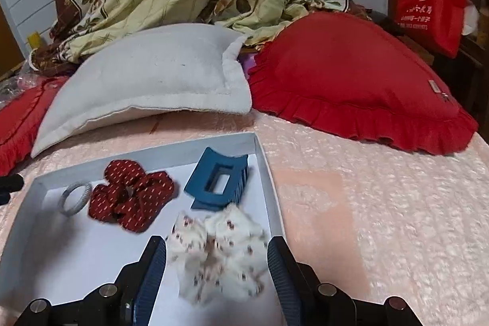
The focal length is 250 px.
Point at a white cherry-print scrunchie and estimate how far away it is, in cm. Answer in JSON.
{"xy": [218, 256], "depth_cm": 18.6}
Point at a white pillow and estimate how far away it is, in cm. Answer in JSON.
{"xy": [150, 84], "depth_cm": 30.8}
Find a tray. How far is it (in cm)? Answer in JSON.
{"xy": [262, 168], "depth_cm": 25.3}
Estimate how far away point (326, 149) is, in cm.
27.6
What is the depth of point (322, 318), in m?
0.07
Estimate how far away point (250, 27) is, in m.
0.70
